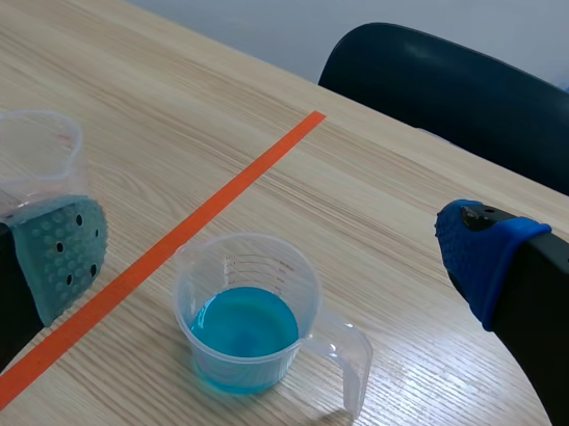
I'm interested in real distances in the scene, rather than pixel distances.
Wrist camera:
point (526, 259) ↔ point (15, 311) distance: 0.105 m
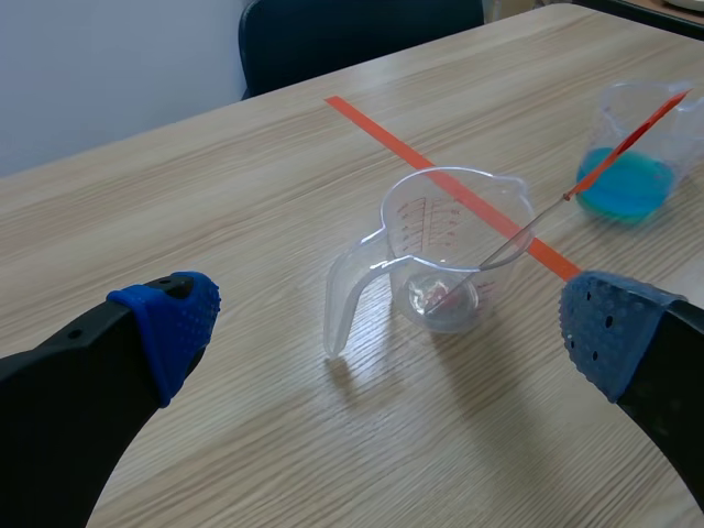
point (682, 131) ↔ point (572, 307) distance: 0.376 m
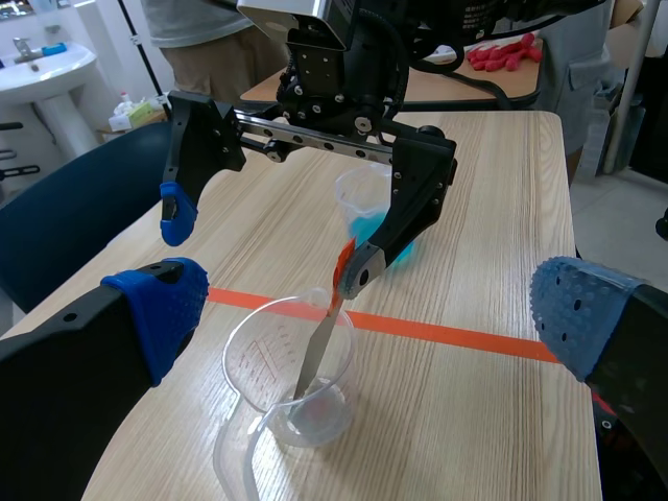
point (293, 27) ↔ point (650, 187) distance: 2.015 m
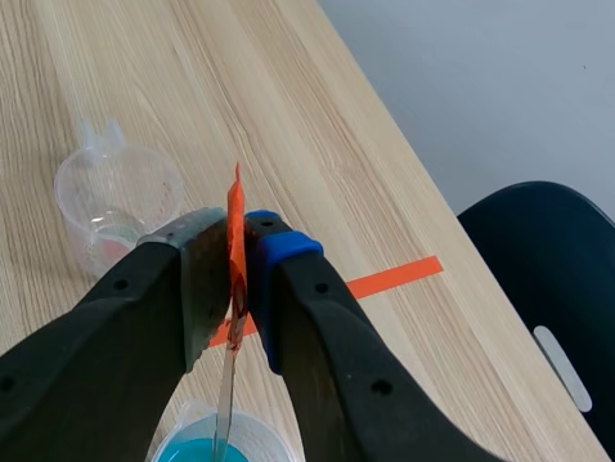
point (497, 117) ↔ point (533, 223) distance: 0.476 m
